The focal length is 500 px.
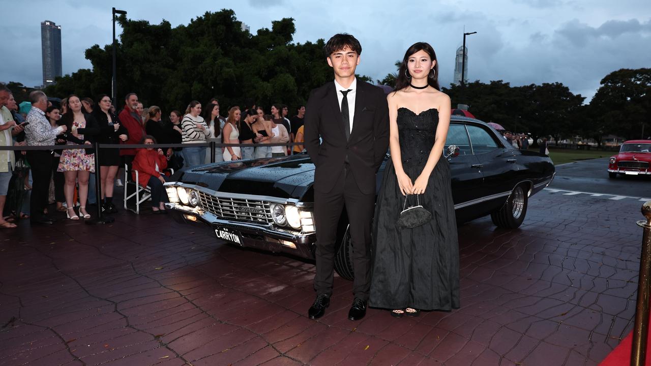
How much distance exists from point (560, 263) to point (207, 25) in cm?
2928

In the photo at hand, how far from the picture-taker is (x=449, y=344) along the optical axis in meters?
3.25

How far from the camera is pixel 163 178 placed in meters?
7.79

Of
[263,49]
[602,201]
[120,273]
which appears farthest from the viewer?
[263,49]

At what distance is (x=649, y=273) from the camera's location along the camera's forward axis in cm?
239

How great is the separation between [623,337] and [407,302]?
58.0 inches

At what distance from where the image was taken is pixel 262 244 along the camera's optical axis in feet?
13.5

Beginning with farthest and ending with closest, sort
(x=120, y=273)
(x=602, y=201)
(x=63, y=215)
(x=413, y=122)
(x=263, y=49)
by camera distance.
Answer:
1. (x=263, y=49)
2. (x=602, y=201)
3. (x=63, y=215)
4. (x=120, y=273)
5. (x=413, y=122)

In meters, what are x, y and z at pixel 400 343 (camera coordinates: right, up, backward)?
(0.49, -1.05, -3.26)

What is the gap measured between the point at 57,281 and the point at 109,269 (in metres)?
0.49

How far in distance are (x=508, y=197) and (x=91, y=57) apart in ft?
99.6

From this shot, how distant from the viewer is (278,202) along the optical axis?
12.8 ft

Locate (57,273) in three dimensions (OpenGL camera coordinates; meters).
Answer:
(-2.53, -0.85, -4.70)

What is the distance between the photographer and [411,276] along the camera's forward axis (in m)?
3.59

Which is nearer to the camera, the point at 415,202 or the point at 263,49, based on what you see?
the point at 415,202

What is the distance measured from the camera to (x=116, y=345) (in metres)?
3.18

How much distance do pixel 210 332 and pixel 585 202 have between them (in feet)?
30.0

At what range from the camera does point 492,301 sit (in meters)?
4.07

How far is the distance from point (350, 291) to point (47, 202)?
209 inches

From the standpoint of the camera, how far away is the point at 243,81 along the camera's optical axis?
96.1ft

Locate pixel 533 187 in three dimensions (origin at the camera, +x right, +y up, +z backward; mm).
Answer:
(2905, -60, -6965)

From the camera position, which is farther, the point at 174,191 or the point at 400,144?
the point at 174,191

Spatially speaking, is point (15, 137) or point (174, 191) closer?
point (174, 191)
